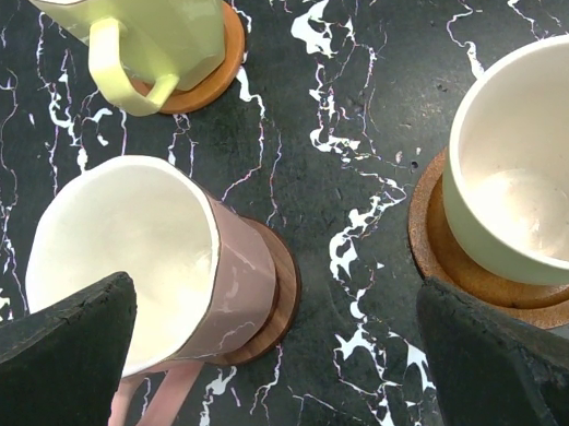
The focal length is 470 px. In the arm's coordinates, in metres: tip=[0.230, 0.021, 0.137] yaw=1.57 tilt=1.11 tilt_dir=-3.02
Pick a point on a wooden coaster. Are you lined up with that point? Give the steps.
Wooden coaster: pixel (546, 306)
Where the gripper would land, going straight down: (332, 304)
Offset right in the image ~ 0.109 m
Offset up in the image ~ -0.003 m
Image right, in the arm's axes = (cos(yaw), sin(yaw)) = (cos(1.57), sin(1.57)) = (0.001, 1.000)
Image up, in the arm's axes = (-sin(yaw), cos(yaw)) = (-1.000, 0.001)
Move = offset right * image right + offset up * image up = 0.109 * (0.001, 1.000) + (-0.003) * (-1.000, 0.001) = (0.003, 0.109) m
Target = tip + move = (0.230, 0.021) + (0.003, 0.109) = (0.233, 0.130) m
Length of the move = sqrt(0.003**2 + 0.109**2) = 0.109 m
Lined up (within 0.02 m)? 0.109 >= 0.02, so no
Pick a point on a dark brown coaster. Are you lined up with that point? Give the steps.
Dark brown coaster: pixel (279, 322)
Where the gripper would land, going straight down: (332, 304)
Offset right in the image ~ -0.029 m
Offset up in the image ~ -0.010 m
Image right, in the arm's axes = (cos(yaw), sin(yaw)) = (cos(1.57), sin(1.57)) = (0.001, 1.000)
Image up, in the arm's axes = (-sin(yaw), cos(yaw)) = (-1.000, 0.001)
Move = offset right * image right + offset up * image up = -0.029 * (0.001, 1.000) + (-0.010) * (-1.000, 0.001) = (0.010, -0.029) m
Target = tip + move = (0.230, 0.021) + (0.010, -0.029) = (0.240, -0.008) m
Length of the move = sqrt(0.010**2 + (-0.029)**2) = 0.031 m
Lined up (within 0.02 m)? 0.031 >= 0.02, so no
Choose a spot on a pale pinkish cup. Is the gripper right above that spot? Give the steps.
Pale pinkish cup: pixel (131, 221)
Where the gripper would land, going straight down: (332, 304)
Offset right in the image ~ -0.073 m
Offset up in the image ~ 0.032 m
Image right, in the arm's axes = (cos(yaw), sin(yaw)) = (cos(1.57), sin(1.57)) = (0.001, 1.000)
Image up, in the arm's axes = (-sin(yaw), cos(yaw)) = (-1.000, 0.001)
Move = offset right * image right + offset up * image up = -0.073 * (0.001, 1.000) + 0.032 * (-1.000, 0.001) = (-0.032, -0.073) m
Target = tip + move = (0.230, 0.021) + (-0.032, -0.073) = (0.198, -0.052) m
Length of the move = sqrt((-0.032)**2 + (-0.073)**2) = 0.080 m
Lined up (within 0.02 m)? 0.080 >= 0.02, so no
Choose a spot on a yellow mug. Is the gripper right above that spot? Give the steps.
Yellow mug: pixel (138, 6)
Where the gripper would land, going straight down: (332, 304)
Offset right in the image ~ -0.075 m
Offset up in the image ~ 0.136 m
Image right, in the arm's axes = (cos(yaw), sin(yaw)) = (cos(1.57), sin(1.57)) = (0.001, 1.000)
Image up, in the arm's axes = (-sin(yaw), cos(yaw)) = (-1.000, 0.001)
Move = offset right * image right + offset up * image up = -0.075 * (0.001, 1.000) + 0.136 * (-1.000, 0.001) = (-0.136, -0.075) m
Target = tip + move = (0.230, 0.021) + (-0.136, -0.075) = (0.094, -0.054) m
Length of the move = sqrt((-0.136)**2 + (-0.075)**2) = 0.155 m
Lined up (within 0.02 m)? 0.155 >= 0.02, so no
